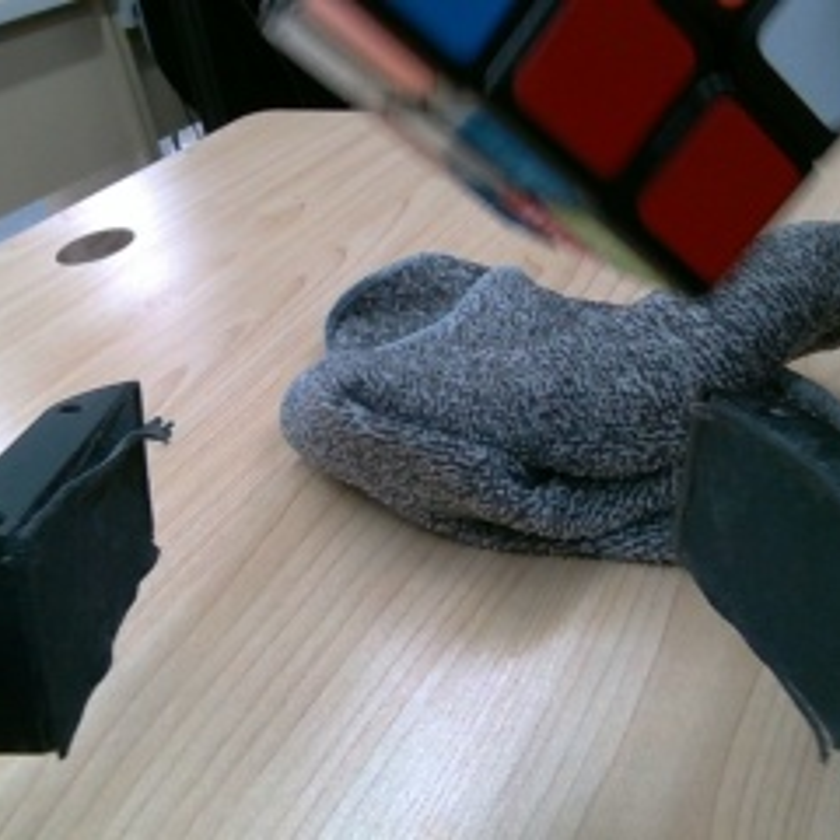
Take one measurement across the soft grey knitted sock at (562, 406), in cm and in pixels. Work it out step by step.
Actual size ≈ 15.2 cm
Edge pixels: (281, 430), (815, 385)
Size in the image = √((815 - 281)² + (430 - 385)²) = 536 px
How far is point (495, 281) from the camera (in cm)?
21.9
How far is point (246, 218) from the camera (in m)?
0.451
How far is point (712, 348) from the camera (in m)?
0.182
